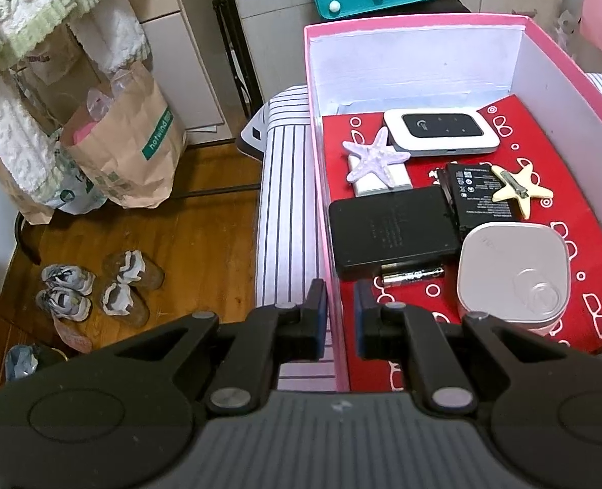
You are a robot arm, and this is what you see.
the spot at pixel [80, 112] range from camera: 90.9cm.
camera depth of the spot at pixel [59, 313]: 103.8cm.
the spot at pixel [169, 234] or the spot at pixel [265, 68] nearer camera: The spot at pixel [265, 68].
